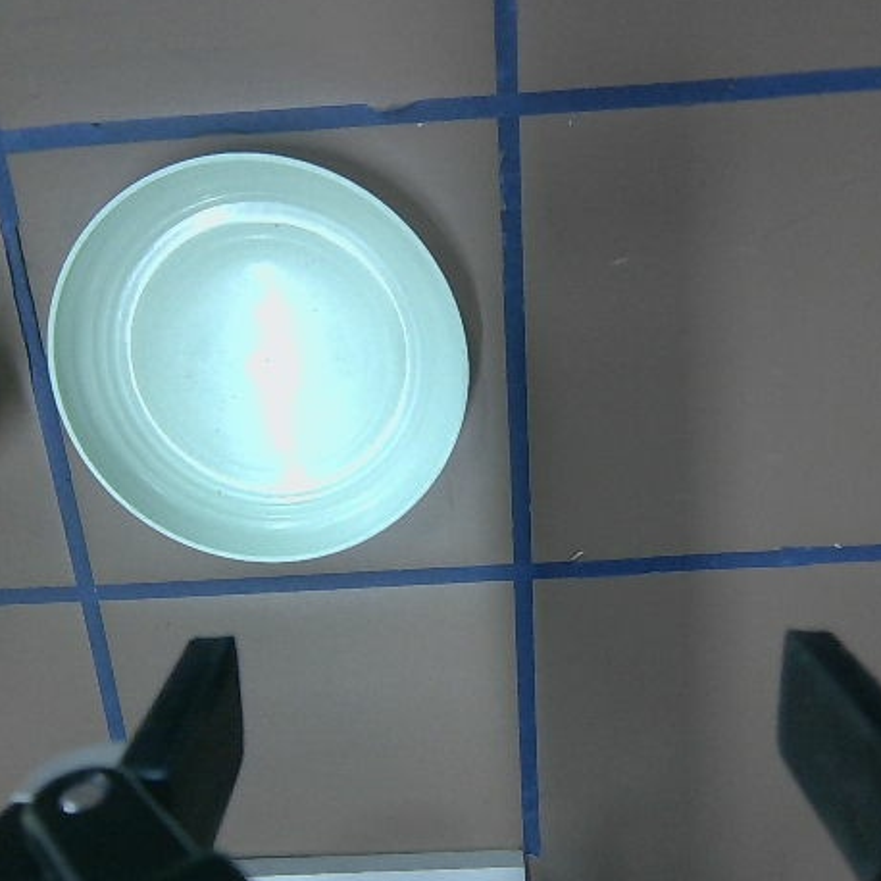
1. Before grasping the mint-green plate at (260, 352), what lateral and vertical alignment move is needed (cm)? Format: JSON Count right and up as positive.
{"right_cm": -11, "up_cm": 2}
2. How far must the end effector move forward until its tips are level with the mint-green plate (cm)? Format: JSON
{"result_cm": 29}
